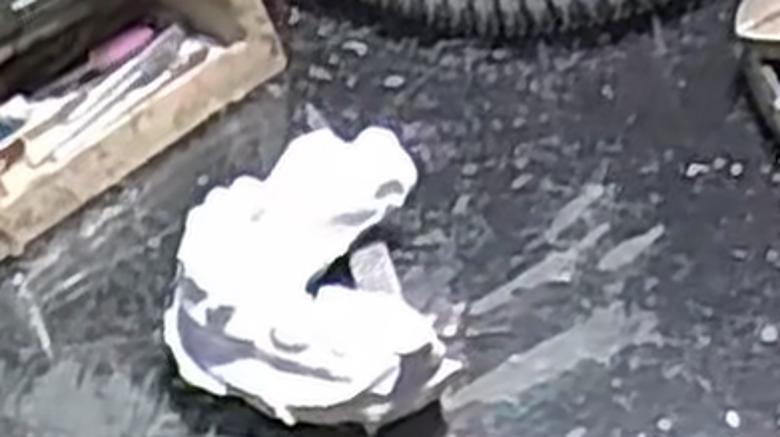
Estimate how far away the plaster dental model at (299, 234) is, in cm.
34.6
